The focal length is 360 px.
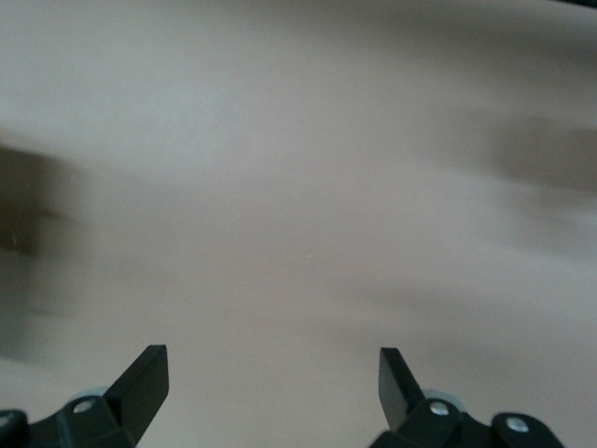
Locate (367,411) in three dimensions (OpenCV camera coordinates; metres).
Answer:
(0.111, 0.308, 0.595)

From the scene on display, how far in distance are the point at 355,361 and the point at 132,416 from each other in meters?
0.516

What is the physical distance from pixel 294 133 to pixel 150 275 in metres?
0.329

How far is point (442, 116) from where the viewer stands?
542mm

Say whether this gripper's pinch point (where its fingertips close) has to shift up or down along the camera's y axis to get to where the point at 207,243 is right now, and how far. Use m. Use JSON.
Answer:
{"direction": "up", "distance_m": 0.031}

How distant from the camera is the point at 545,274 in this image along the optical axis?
55.5 cm

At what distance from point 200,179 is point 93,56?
0.257m

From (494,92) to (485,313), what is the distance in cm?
33.8

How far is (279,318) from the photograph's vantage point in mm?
589

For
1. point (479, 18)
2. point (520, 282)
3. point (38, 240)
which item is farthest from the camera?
point (38, 240)

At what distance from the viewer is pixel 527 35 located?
1.716 feet

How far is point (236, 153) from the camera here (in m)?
0.567

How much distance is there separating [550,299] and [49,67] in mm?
872

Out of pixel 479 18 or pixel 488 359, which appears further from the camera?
pixel 488 359

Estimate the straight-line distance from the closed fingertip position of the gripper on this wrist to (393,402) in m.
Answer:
0.057

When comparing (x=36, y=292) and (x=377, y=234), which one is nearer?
(x=377, y=234)

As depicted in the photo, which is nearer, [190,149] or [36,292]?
[190,149]

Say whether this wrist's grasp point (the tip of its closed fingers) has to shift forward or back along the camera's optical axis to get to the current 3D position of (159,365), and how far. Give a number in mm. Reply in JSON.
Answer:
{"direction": "back", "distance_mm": 22}

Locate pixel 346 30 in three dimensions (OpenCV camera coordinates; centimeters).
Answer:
(6.8, -29.3, 53.8)

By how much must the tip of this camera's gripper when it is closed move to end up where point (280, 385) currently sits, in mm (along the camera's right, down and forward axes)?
(-23, 206, 436)

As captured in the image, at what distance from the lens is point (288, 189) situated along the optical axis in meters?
0.567

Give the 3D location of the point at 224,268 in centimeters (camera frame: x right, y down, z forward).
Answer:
(-12.4, 6.9, 58.6)

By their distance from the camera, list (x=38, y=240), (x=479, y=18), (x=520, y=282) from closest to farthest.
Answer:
1. (x=479, y=18)
2. (x=520, y=282)
3. (x=38, y=240)

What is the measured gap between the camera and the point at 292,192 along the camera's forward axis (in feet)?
1.860

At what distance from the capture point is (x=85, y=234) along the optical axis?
59.5 centimetres

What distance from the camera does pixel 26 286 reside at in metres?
0.610

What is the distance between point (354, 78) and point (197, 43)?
24.8 centimetres
